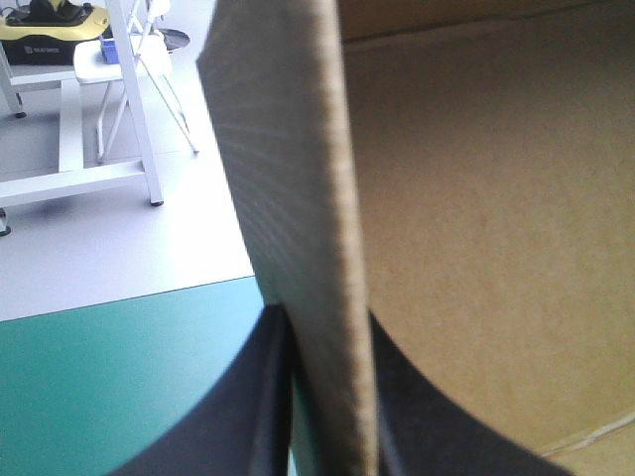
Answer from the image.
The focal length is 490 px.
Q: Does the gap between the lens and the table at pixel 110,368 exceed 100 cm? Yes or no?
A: No
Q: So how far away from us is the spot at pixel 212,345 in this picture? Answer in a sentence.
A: The camera is 55.1 cm from the spot at pixel 212,345.
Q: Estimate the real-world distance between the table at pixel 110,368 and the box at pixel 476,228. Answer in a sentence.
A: It comes to 45.8 cm.
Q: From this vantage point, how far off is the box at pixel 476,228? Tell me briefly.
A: 20.5 cm from the camera.
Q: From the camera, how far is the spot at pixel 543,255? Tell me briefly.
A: Looks like 21.4 cm.
